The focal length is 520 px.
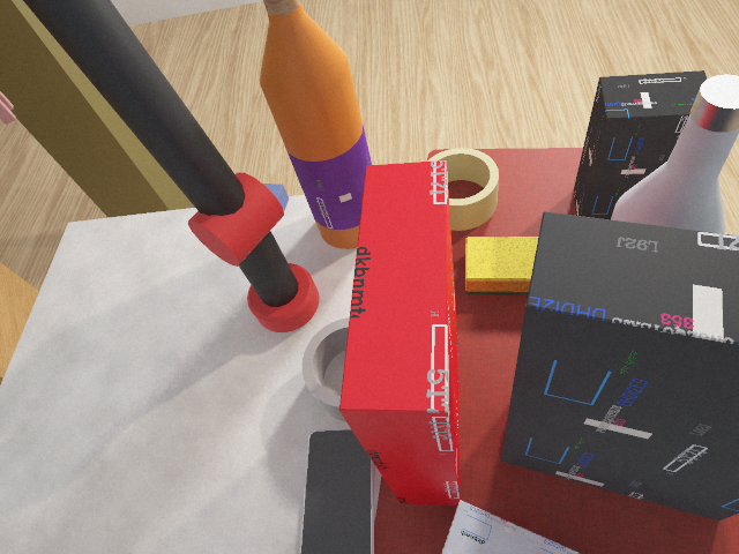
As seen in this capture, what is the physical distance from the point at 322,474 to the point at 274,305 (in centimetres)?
19.2

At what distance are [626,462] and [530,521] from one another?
0.12m

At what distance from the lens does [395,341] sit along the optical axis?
0.28 meters

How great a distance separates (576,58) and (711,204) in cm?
206.7

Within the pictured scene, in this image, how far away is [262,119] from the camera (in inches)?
88.77

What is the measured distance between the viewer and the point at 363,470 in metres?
0.50

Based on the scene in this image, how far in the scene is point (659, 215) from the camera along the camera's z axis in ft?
1.18

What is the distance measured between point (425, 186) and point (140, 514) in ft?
1.45

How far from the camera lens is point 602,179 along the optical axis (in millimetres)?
548

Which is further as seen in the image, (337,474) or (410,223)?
(337,474)

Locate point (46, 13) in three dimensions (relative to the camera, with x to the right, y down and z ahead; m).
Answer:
(-0.210, -0.172, 0.336)

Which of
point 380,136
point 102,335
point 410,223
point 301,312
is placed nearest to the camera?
point 410,223

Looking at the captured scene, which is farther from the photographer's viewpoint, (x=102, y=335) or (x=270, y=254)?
(x=102, y=335)

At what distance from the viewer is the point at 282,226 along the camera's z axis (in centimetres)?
70.3

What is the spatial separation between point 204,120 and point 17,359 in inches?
73.80

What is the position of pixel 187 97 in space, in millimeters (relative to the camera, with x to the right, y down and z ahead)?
(-862, -851, 2442)

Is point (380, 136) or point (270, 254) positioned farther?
point (380, 136)

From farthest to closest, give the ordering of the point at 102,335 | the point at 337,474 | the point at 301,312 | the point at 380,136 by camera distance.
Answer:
the point at 380,136, the point at 102,335, the point at 301,312, the point at 337,474

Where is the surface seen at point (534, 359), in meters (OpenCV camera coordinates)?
(0.092, 0.046, 0.290)

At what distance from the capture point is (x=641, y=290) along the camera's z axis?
0.24 metres

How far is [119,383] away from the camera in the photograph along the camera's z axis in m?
0.61

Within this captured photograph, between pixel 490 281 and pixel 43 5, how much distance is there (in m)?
0.45

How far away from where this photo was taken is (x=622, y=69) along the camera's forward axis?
2039mm
